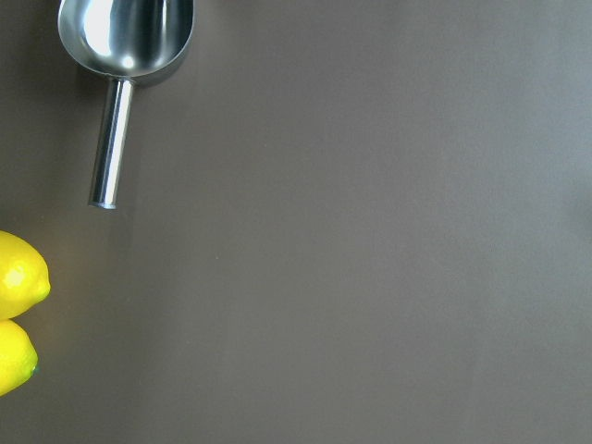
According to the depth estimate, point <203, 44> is 35.7 centimeters from the camera.
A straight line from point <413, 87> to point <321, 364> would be 25.4 centimeters long.
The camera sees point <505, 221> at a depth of 37.9 centimeters.
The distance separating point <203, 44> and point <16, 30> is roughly 15.3 centimeters.
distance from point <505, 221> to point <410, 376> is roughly 16.2 centimeters
